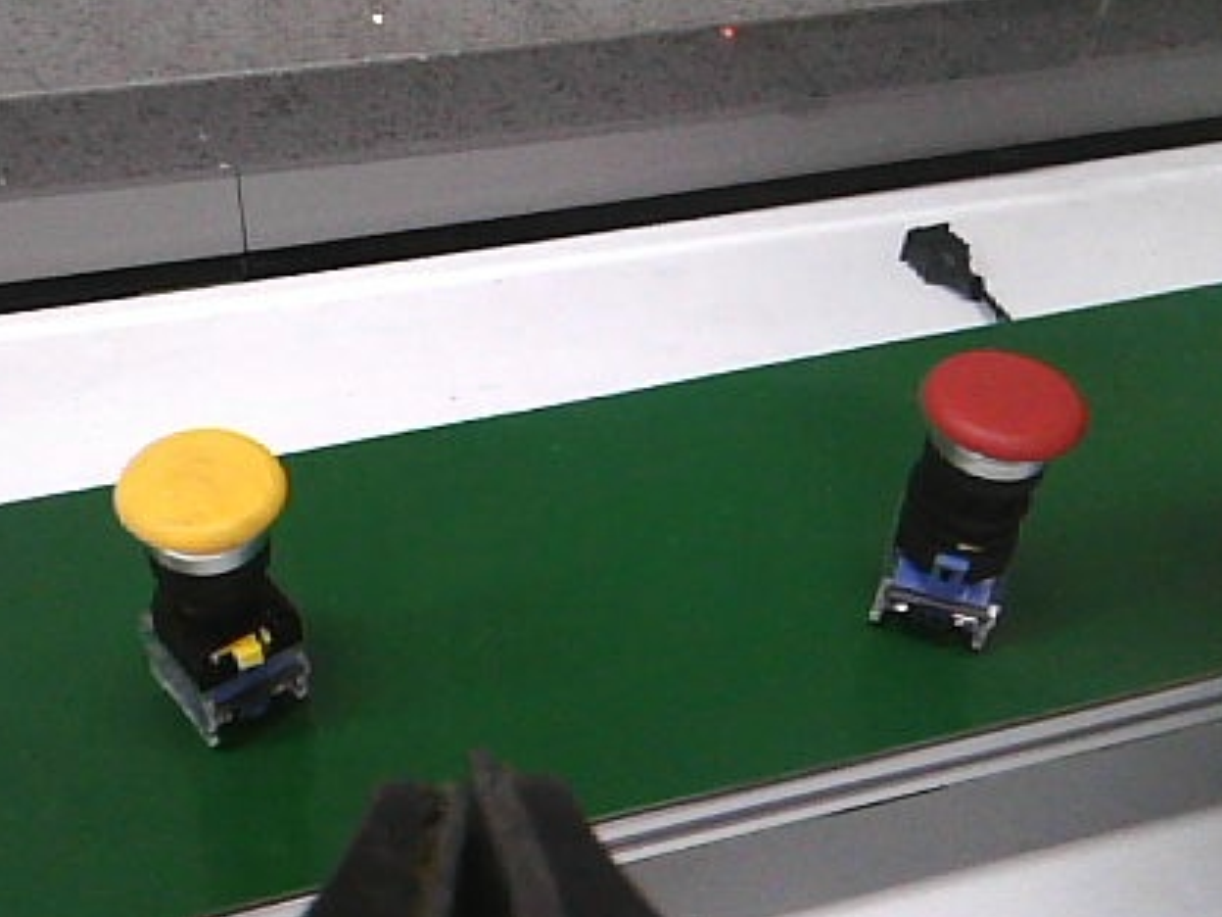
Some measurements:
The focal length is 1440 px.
Q: From the camera's viewpoint, on which side of the yellow button seen at <204, 492> is the red button seen at <1000, 404> not located: right or left?
A: left
Q: Starting from the centre of the picture, which direction leads toward the yellow button seen at <204, 492>, right or left?
A: left
